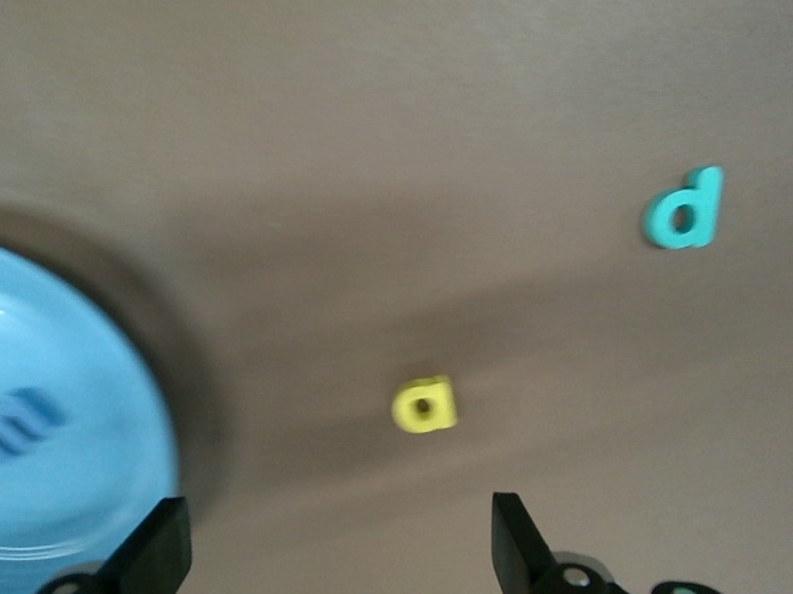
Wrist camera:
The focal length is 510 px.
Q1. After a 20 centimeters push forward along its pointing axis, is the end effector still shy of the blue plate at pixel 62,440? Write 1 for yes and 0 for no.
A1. 0

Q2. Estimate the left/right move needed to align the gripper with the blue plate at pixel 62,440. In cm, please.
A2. Left 13.9 centimeters.

